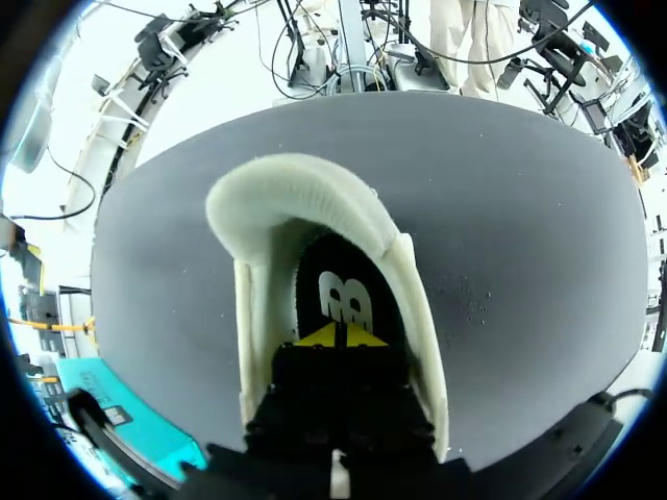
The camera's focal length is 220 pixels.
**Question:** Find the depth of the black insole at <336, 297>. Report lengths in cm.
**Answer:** Approximately 10.5 centimetres.

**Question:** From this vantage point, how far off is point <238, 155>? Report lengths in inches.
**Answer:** About 7.7 inches.

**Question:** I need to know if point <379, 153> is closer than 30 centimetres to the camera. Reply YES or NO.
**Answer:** YES

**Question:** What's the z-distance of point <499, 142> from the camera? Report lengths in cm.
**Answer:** 15.3 centimetres.

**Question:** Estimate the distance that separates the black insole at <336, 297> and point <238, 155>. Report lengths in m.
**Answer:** Straight line: 0.180 metres.

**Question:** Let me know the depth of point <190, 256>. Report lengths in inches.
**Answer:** 7.3 inches or so.

